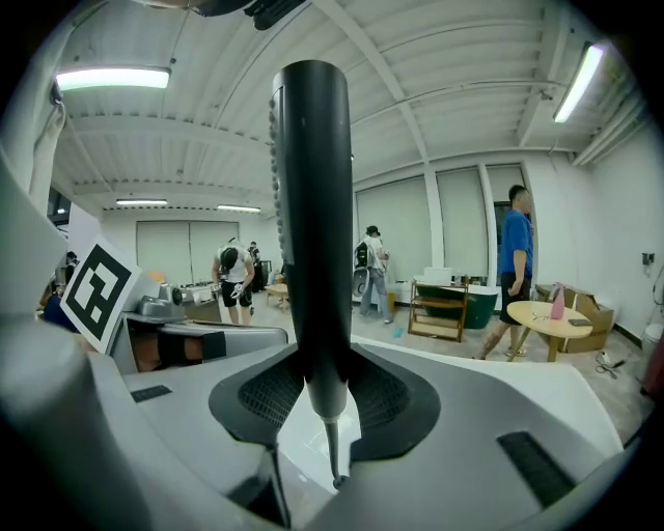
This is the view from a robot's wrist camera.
<question>hey which is further back, point column 209, row 214 or point column 282, row 290</question>
<answer>The farther one is point column 209, row 214.</answer>
<question>hey which is further back, point column 365, row 299 or point column 372, row 182</question>
<answer>The farther one is point column 372, row 182.</answer>
<question>hey which is further back, point column 396, row 183 or point column 433, row 225</question>
<answer>The farther one is point column 396, row 183.</answer>
<question>how far away is point column 282, row 290 from point column 254, row 231
Measure in m. Round it.</question>
<answer>~3.4 m</answer>
<question>Say how far point column 396, row 183 is from point column 209, row 214. Measure in m. Round it.</question>
<answer>Best guess: 5.4 m.</answer>
